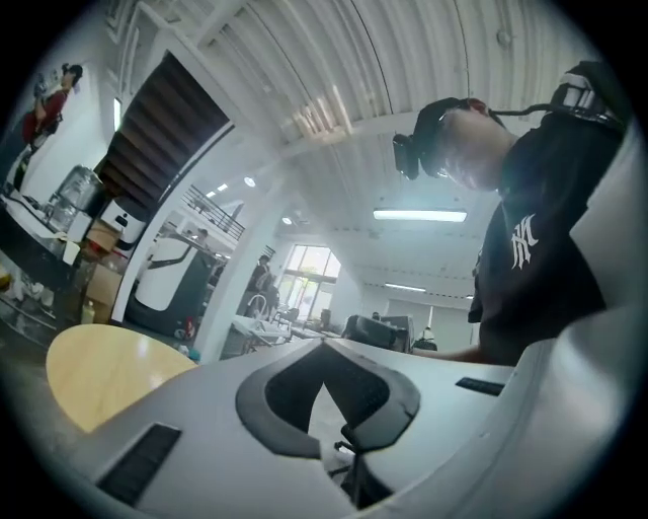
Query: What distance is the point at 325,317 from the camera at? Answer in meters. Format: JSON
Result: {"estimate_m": 5.38}
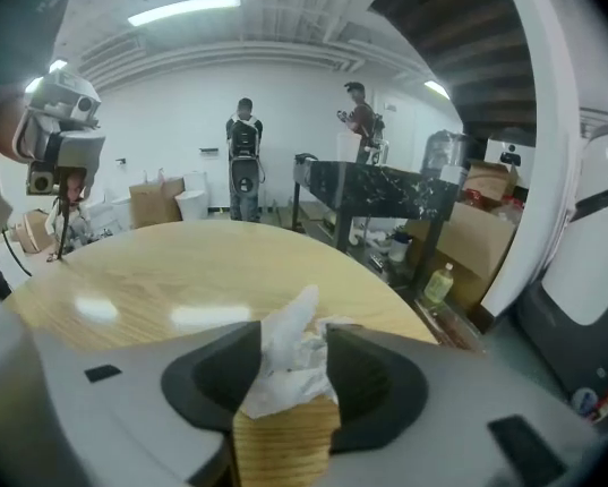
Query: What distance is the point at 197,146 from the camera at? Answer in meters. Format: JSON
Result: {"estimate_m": 2.19}
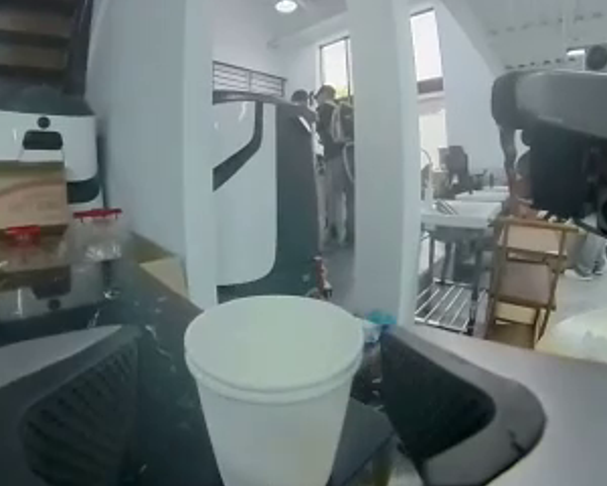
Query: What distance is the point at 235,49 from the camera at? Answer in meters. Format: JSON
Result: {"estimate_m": 6.18}
